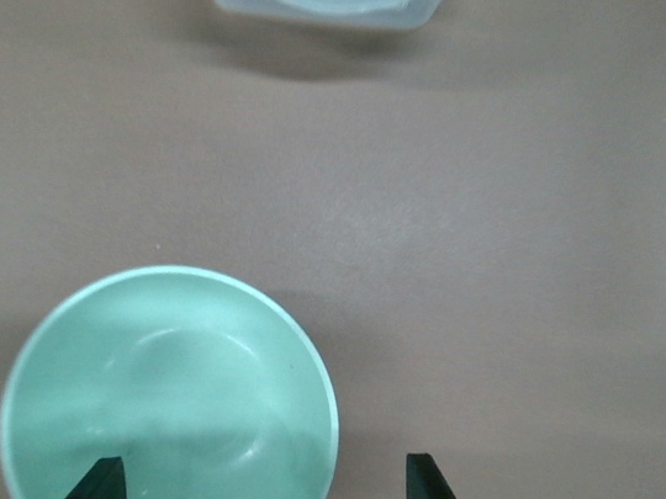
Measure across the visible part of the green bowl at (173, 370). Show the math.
Actual size: about 13.9 cm
Edges: (0, 425), (337, 425)
Apparent size = 337 - 0 = 337 px
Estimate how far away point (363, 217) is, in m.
0.241
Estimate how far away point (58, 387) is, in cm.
21.1
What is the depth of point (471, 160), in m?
0.242
